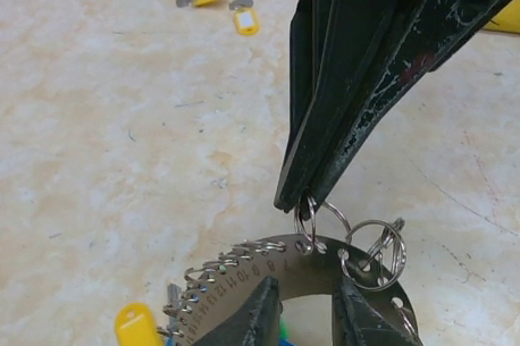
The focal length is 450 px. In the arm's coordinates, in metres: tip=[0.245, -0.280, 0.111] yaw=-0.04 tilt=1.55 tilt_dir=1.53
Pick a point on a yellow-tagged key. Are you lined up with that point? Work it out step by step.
Yellow-tagged key: pixel (140, 340)
Going straight down, the gripper lands at: (309, 299)
Gap right in the picture ≈ -0.107 m
Gap up in the picture ≈ 0.029 m, ignoring height (the point only appears below the landing spot because of the viewpoint)
Picture right, in the arm's axes = (cos(yaw), sin(yaw)) = (cos(-0.04), sin(-0.04)) = (0.999, -0.040)
Picture up, in the arm's axes = (-sin(yaw), cos(yaw)) = (0.040, 0.999)
Move = gap right × picture right + gap up × picture up = -0.107 × (0.999, -0.040) + 0.029 × (0.040, 0.999) = (-0.106, 0.033) m
Target = tip + move = (0.245, -0.280) + (-0.106, 0.033) = (0.139, -0.247) m
Distance to move = √((-0.106)² + 0.033²) = 0.111 m
Lined up (within 0.02 m)? 0.111 ≥ 0.02, so no
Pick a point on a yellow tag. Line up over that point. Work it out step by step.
Yellow tag: pixel (245, 19)
Going straight down, the gripper lands at: (309, 299)
Gap right in the picture ≈ -0.076 m
Gap up in the picture ≈ 0.373 m
Picture right, in the arm's axes = (cos(yaw), sin(yaw)) = (cos(-0.04), sin(-0.04)) = (0.999, -0.040)
Picture up, in the arm's axes = (-sin(yaw), cos(yaw)) = (0.040, 0.999)
Move = gap right × picture right + gap up × picture up = -0.076 × (0.999, -0.040) + 0.373 × (0.040, 0.999) = (-0.061, 0.376) m
Target = tip + move = (0.245, -0.280) + (-0.061, 0.376) = (0.184, 0.096) m
Distance to move = √((-0.061)² + 0.376²) = 0.381 m
Lined up to begin with (within 0.02 m)? 0.381 ≥ 0.02, so no
